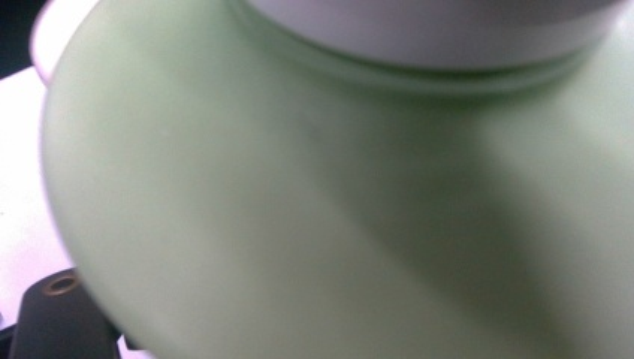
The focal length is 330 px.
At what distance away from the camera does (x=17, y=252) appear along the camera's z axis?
239 mm

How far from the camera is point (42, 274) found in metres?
0.23

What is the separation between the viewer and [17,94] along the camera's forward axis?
0.32 meters

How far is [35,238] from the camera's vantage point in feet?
0.80

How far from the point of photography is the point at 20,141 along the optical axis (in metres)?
0.29

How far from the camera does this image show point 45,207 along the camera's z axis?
0.26 metres

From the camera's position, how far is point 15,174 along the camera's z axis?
0.894ft

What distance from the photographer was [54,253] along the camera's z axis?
0.24 m
